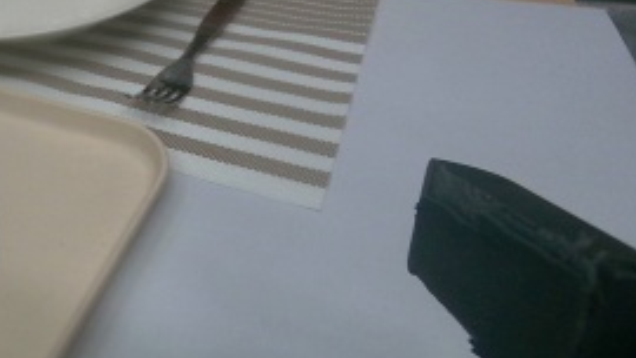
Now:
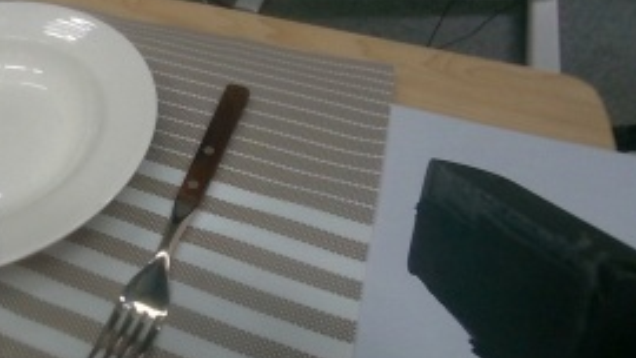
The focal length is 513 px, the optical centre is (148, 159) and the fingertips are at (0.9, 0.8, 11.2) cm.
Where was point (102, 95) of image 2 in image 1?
out of view
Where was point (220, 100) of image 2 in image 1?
out of view
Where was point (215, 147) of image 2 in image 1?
[231, 0]
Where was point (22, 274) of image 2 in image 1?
[69, 70]
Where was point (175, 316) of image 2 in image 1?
[196, 92]
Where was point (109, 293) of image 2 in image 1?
[142, 80]
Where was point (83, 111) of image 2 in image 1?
out of view
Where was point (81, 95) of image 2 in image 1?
out of view
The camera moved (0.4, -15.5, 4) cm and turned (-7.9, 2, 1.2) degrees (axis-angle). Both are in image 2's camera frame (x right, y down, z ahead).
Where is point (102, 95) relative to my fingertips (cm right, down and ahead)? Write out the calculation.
Same point in image 1: out of view, so can't triangulate
Estimated depth ≈ 30.9 cm
Right of the camera = (x - centre x) × depth / focal length = (102 - 148) × 30.9 / 513 = -2.8 cm
Down from the camera = (y - centre y) × depth / focal length = (95 - 159) × 30.9 / 513 = -3.9 cm
Offset = (right, down, depth) - fingertips = (-2.8, -3.9, 30.9) - (0.9, 0.8, 11.2) = (-3.7, -4.7, 19.7) cm
If I closed now, would that point be between the fingertips? no
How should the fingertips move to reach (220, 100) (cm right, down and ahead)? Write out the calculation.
Same point in image 1: out of view, so can't triangulate
Estimated depth ≈ 32.9 cm
Right of the camera = (x - centre x) × depth / focal length = (220 - 148) × 32.9 / 513 = 4.6 cm
Down from the camera = (y - centre y) × depth / focal length = (100 - 159) × 32.9 / 513 = -3.8 cm
Offset = (right, down, depth) - fingertips = (4.6, -3.8, 32.9) - (0.9, 0.8, 11.2) = (3.7, -4.6, 21.7) cm
If I closed now, would that point be between the fingertips? no
